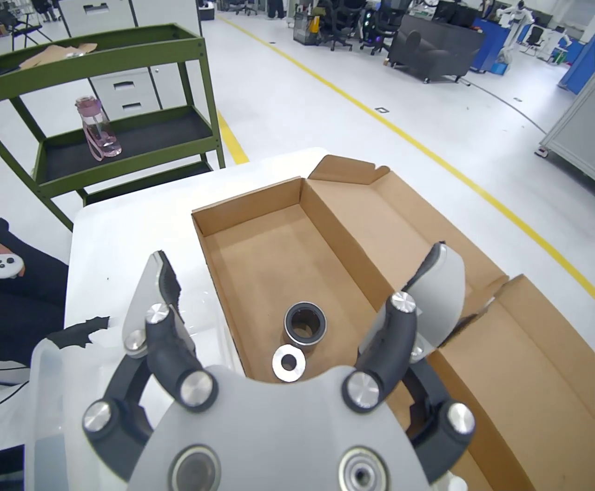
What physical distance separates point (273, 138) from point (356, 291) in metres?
1.66

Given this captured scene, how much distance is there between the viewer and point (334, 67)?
288.6 centimetres

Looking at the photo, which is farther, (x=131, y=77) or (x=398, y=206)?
(x=131, y=77)

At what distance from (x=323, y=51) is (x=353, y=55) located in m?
0.47

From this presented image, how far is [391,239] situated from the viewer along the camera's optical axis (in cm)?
37.9

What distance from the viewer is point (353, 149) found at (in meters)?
1.70

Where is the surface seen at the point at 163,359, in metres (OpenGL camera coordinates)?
(-0.039, -0.039, -0.069)

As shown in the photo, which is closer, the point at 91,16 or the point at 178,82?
the point at 91,16

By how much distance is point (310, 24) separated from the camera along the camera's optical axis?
3361 millimetres

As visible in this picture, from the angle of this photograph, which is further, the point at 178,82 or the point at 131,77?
the point at 178,82

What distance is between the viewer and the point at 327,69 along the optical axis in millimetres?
2811

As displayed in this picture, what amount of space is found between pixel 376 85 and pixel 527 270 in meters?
2.43

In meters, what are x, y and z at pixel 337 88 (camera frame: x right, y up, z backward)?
(0.545, 1.640, -2.433)

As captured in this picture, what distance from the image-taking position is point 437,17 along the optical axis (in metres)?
2.39

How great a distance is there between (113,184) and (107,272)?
1129 millimetres

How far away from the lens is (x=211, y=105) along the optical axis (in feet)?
2.66

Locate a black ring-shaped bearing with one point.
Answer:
[305, 322]

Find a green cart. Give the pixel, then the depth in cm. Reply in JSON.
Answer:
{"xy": [117, 92], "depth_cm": 146.8}

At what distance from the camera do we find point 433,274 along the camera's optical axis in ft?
0.28

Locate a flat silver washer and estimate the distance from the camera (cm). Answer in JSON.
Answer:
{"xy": [287, 364], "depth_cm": 26.0}
